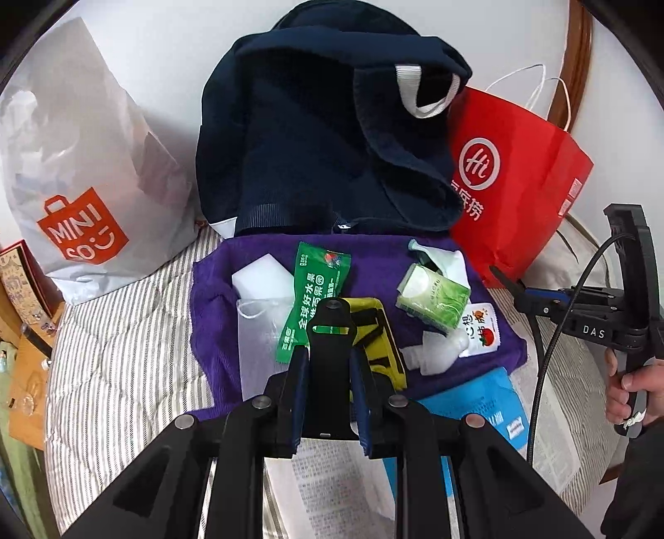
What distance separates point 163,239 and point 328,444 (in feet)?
0.951

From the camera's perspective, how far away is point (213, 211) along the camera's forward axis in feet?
0.965

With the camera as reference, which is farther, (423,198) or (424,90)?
(423,198)

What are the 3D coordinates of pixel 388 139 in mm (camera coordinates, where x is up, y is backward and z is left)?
(184, -270, -74)

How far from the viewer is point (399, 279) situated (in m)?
0.328

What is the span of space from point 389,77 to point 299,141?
158 millimetres

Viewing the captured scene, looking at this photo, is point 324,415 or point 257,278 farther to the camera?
point 257,278

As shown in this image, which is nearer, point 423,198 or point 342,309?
point 342,309

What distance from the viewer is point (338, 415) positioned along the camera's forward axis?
102 mm

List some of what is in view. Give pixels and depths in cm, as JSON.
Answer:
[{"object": "purple towel", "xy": [374, 265], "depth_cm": 33.4}, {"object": "red bag", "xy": [518, 174], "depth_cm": 23.9}, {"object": "striped bed", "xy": [125, 344], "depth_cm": 21.0}, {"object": "navy bag", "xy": [299, 158], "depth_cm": 31.3}]

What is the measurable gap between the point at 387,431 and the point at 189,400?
204 millimetres

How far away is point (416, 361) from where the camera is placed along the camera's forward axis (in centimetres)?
24.3

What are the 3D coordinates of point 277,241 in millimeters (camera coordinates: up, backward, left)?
(55, -290, 60)

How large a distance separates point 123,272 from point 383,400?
0.318 metres

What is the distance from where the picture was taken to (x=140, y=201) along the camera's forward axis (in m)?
0.193

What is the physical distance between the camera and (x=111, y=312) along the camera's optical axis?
228mm

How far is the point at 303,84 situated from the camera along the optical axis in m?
0.231

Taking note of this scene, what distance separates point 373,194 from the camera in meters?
0.352
